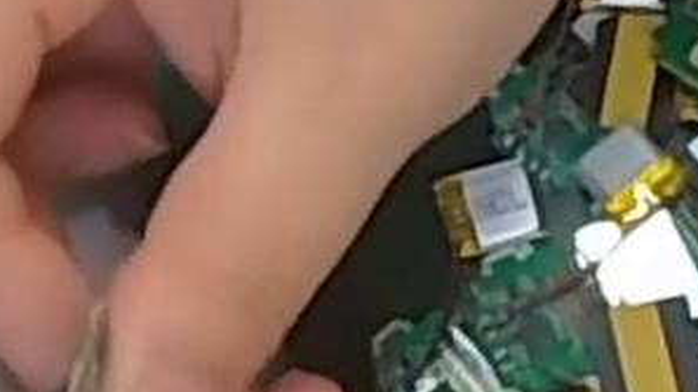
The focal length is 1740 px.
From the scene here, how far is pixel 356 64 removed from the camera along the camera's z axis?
0.20m

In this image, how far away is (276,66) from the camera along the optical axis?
20.2 cm

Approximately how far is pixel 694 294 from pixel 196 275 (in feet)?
0.40

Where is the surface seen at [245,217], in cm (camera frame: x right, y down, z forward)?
(-1.2, 0.2, 20.3)

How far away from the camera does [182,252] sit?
202 millimetres

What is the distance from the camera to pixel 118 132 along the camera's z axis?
23.3cm

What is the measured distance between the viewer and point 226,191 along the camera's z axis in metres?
0.20

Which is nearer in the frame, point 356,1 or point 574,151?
point 356,1

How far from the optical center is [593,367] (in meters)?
0.30

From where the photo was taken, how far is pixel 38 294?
19.7 centimetres

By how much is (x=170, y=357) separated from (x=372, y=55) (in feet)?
0.14

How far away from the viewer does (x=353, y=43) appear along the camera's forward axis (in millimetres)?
205

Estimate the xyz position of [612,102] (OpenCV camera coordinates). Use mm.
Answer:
(47, -17, 308)

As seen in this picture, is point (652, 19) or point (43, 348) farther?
point (652, 19)

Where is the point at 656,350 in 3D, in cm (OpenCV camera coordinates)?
(5.2, 2.6, 29.4)

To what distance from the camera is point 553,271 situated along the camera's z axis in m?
0.30

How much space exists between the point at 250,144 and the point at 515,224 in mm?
108

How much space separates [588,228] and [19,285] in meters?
0.13

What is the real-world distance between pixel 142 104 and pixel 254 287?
1.59 inches
